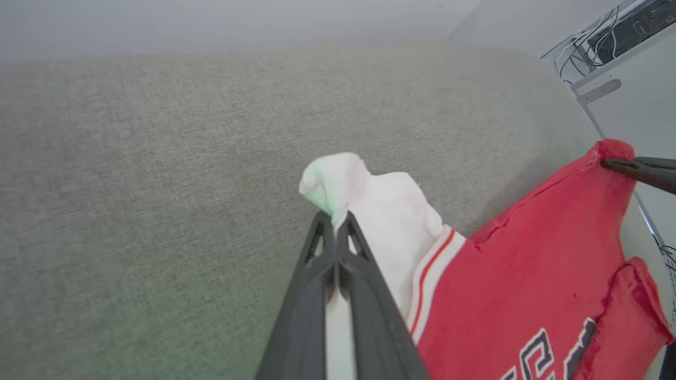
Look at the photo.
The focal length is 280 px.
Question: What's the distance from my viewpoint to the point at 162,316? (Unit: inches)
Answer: The camera is 5.3 inches from the point at 162,316.

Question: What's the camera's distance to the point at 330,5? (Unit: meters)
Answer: Depth: 0.333 meters.

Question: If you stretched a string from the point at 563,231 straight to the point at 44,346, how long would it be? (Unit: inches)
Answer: ~14.4 inches

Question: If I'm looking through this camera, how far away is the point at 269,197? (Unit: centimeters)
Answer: Estimated at 17.5 centimeters.

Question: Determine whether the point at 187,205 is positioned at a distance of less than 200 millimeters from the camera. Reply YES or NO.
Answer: YES

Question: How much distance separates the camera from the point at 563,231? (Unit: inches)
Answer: Its depth is about 10.5 inches.

